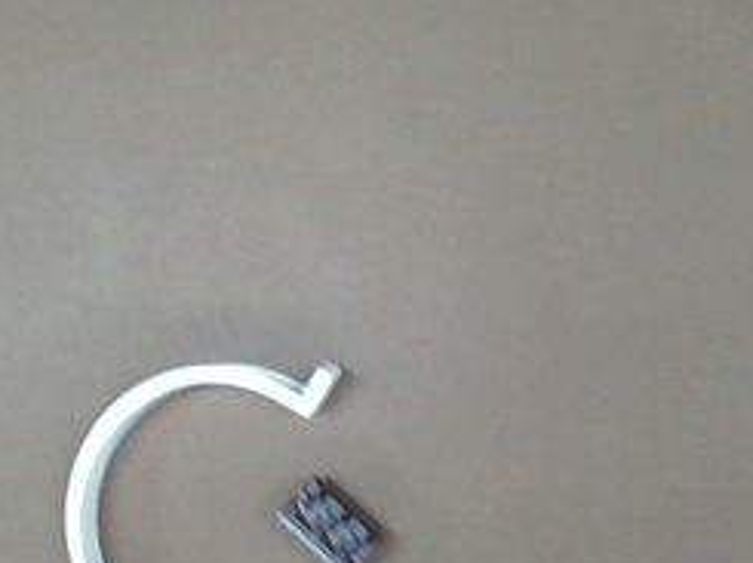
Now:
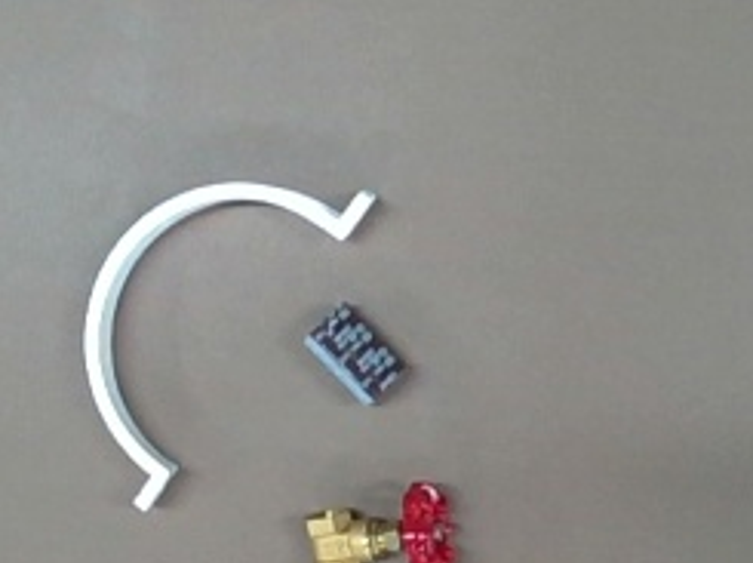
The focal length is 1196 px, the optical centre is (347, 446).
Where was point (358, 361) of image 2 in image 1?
[330, 535]
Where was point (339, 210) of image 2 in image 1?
[304, 388]
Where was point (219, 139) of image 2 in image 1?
[187, 321]
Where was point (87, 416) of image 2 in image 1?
out of view
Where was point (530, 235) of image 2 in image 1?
[499, 395]
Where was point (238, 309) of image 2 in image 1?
[215, 486]
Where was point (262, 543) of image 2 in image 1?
out of view
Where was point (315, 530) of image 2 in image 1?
out of view
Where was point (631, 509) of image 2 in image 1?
out of view
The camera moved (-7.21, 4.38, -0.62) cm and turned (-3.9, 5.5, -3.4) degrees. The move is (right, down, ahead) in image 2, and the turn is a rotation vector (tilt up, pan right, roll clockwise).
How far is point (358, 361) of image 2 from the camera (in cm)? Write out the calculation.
Same point in image 1: (330, 535)
Lens distortion: small
Without the rotation = (330, 535) rotated by (3.9, -5.5, 3.4) degrees = (212, 449)
Parallax in x = 212 - 358 = -146 px
Pixels from centre = 212 - 347 = -135 px
Depth = (focal length * move right - pixels from centre * move ahead) / parallax = (1196 * (-7.21) - (-135) * (-0.62)) / (-146) = (-8623.16 - 83.7) / (-146) = -8706.86 / (-146) = 59.6 cm
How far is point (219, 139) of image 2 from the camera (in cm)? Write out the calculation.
Same point in image 1: (187, 321)
Lens distortion: small
Without the rotation = (187, 321) rotated by (3.9, -5.5, 3.4) degrees = (77, 222)
Parallax in x = 77 - 219 = -142 px
Pixels from centre = 77 - 347 = -270 px
Depth = (focal length * move right - pixels from centre * move ahead) / parallax = (1196 * (-7.21) - (-270) * (-0.62)) / (-142) = (-8623.16 - 167.4) / (-142) = -8790.56 / (-142) = 61.9 cm
